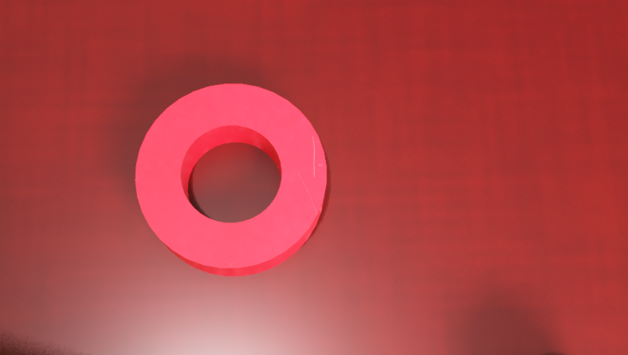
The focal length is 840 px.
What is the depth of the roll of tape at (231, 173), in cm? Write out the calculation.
Physical span ≈ 6.2 cm
Endpoints: (213, 273), (247, 85)
Span in pixels = √((247 - 213)² + (273 - 85)²) = 191 px
Distance = focal length · physical span / span in pixels = 840 · 6.2 / 191 = 27.3 cm
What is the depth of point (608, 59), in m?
0.30
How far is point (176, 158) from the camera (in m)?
0.27
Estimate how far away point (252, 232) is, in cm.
26.2
